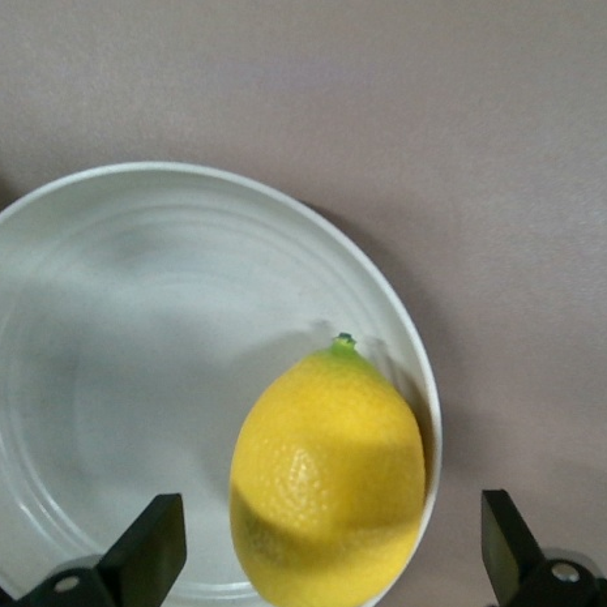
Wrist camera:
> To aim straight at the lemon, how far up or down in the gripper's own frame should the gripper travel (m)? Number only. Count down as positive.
-0.010
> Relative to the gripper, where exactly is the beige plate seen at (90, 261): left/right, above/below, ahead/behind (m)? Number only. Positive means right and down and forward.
-0.094, -0.076, +0.038
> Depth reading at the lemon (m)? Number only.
0.145
